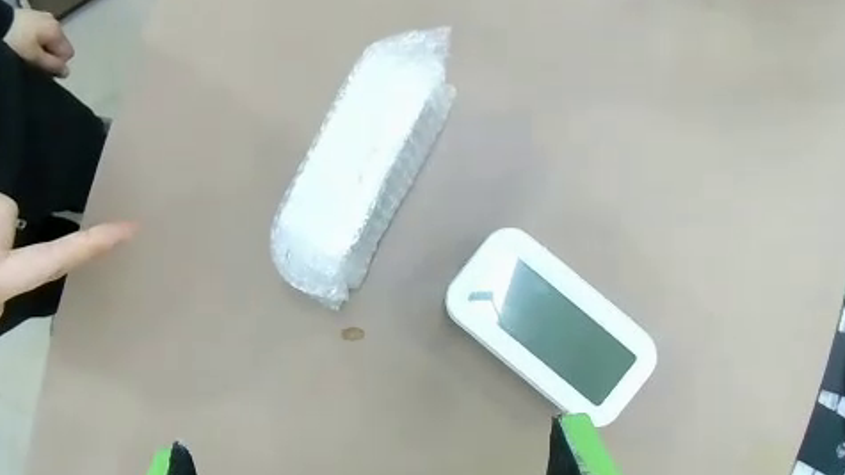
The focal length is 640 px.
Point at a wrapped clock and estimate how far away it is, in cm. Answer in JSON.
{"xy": [362, 169], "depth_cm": 33.9}
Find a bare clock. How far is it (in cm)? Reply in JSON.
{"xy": [552, 330], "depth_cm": 35.1}
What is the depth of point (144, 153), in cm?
42.8
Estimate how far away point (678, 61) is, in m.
0.374
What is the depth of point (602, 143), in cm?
38.3
